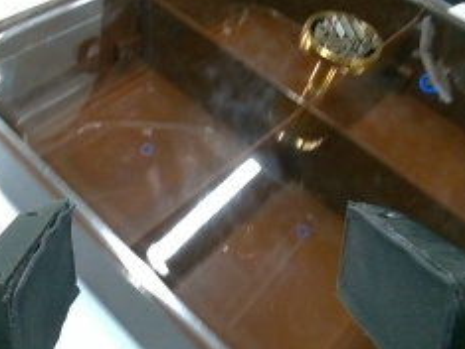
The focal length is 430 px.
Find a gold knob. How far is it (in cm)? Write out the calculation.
Location: (343, 36)
Endpoints: (310, 55), (379, 47)
Apparent span = sqrt((379 - 310)**2 + (55 - 47)**2) = 69 px
Real span ~ 2.9 cm
Depth = focal length * real span / apparent span = 430 * 2.9 / 69 = 18.1 cm
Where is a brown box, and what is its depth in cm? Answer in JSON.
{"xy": [266, 195], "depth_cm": 23.7}
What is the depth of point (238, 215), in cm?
22.9
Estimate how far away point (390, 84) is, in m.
0.287
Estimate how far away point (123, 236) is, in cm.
21.5
